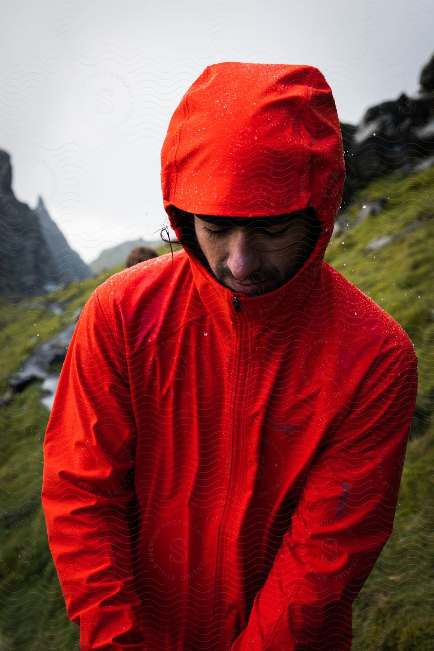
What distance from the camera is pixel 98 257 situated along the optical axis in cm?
151

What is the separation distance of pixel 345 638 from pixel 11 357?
297cm

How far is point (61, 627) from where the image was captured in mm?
2031

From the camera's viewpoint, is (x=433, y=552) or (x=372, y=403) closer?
(x=372, y=403)

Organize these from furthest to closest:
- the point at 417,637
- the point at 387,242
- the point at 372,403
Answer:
the point at 387,242
the point at 417,637
the point at 372,403

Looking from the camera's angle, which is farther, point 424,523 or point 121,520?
point 424,523

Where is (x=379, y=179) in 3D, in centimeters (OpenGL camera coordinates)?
(112, 101, -364)

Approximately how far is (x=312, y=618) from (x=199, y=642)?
1.06ft

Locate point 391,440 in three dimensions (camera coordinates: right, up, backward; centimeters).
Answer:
(38, -25, -114)

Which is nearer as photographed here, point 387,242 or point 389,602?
point 389,602

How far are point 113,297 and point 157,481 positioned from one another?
43 centimetres

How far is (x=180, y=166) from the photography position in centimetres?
103

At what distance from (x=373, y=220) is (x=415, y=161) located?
0.44 meters

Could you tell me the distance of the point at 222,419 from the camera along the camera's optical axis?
1.19m

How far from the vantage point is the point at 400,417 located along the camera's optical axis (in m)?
1.14

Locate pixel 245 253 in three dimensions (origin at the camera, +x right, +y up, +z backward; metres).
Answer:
(0.05, 0.14, -1.01)

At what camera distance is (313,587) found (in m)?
1.11

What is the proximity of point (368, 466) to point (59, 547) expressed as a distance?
684mm

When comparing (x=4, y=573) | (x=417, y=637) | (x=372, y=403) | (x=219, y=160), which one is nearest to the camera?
(x=219, y=160)

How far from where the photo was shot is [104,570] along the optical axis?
43.6 inches

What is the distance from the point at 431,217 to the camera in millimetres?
3150

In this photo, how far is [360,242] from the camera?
3344 millimetres

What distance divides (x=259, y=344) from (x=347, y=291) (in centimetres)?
26
